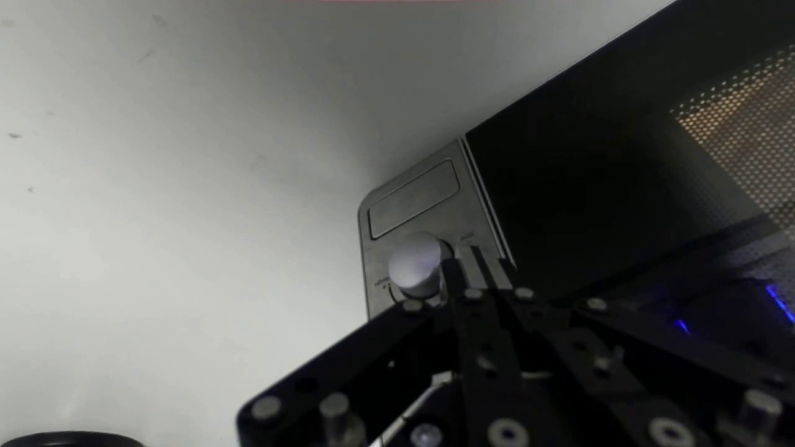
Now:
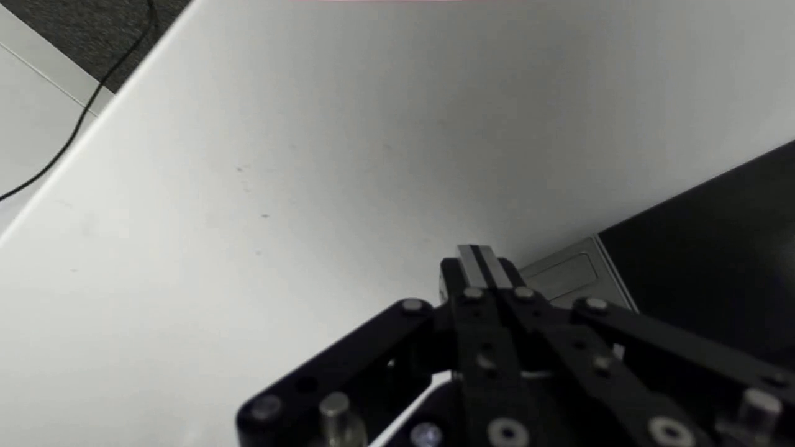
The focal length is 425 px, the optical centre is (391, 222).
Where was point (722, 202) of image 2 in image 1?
[602, 80]
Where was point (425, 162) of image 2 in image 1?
[219, 43]
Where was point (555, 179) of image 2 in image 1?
[404, 62]
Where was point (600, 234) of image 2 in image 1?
[467, 135]
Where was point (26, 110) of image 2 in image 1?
out of view
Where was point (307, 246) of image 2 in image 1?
[97, 176]
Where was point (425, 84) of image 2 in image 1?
out of view
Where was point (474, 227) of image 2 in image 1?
[315, 135]
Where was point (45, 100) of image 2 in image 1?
out of view
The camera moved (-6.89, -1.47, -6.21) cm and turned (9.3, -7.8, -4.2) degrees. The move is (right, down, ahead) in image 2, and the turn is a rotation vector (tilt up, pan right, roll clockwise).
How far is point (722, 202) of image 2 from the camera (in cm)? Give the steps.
In image 1: (602, 80)
Lens distortion: small
Without the rotation = (602, 80) rotated by (-9.3, 7.8, 4.2) degrees = (678, 163)
Parallax in x = 678 - 722 = -44 px
Pixels from centre = 678 - 391 = 287 px
Depth = (focal length × move right - pixels from centre × move ahead) / parallax = (425 × (-6.89) - 287 × (-6.21)) / (-44) = (-2928.25 - (-1782.27)) / (-44) = -1145.98 / (-44) = 26.0 cm
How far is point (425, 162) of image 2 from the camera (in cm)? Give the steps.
In image 1: (219, 43)
Lens distortion: small
Without the rotation = (219, 43) rotated by (-9.3, 7.8, 4.2) degrees = (300, 116)
Parallax in x = 300 - 425 = -125 px
Pixels from centre = 300 - 391 = -91 px
Depth = (focal length × move right - pixels from centre × move ahead) / parallax = (425 × (-6.89) - (-91) × (-6.21)) / (-125) = (-2928.25 - 565.11) / (-125) = -3493.36 / (-125) = 27.9 cm
